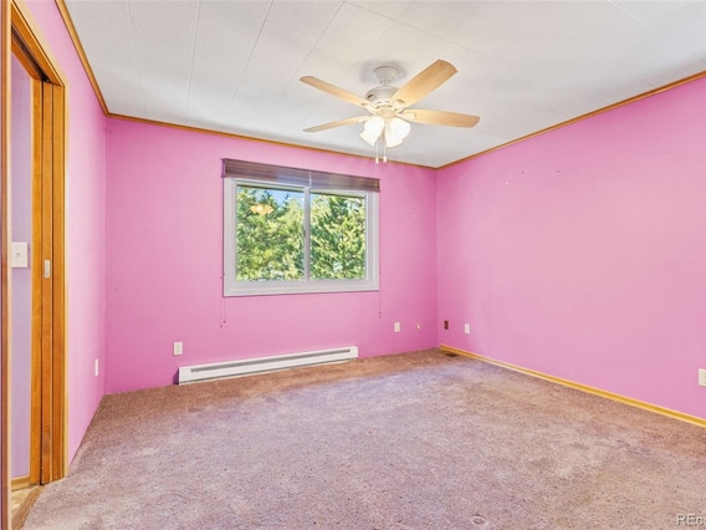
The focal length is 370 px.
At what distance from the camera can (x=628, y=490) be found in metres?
1.74

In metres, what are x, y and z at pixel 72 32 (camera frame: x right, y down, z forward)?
(-1.49, -1.24, 2.00)

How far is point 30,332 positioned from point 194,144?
216cm

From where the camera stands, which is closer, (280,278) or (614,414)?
(614,414)

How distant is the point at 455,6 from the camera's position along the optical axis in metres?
1.76

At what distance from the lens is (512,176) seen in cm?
376

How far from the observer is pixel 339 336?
4.13 meters

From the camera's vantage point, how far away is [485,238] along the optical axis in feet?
13.4

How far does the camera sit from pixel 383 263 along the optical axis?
4420 millimetres

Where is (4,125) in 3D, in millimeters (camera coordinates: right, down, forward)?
(-1095, -439, 1181)

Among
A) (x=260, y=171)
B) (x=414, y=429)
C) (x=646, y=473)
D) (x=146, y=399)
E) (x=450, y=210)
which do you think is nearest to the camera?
(x=646, y=473)

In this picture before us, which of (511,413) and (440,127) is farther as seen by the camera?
(440,127)

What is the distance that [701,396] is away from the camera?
2414mm

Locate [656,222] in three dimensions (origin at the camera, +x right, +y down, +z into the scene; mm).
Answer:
(2209, -311, 2643)

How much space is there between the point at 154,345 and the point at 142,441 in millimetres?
1154

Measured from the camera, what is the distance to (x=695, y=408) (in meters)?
2.44

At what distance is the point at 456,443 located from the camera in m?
2.23

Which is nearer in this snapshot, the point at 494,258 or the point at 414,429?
the point at 414,429

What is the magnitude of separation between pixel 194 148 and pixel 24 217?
1.83 meters

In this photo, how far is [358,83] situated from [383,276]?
7.77 ft

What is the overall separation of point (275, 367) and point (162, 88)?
2.57m

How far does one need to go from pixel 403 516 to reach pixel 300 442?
0.86 meters

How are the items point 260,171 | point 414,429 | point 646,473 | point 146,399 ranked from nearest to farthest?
point 646,473 < point 414,429 < point 146,399 < point 260,171
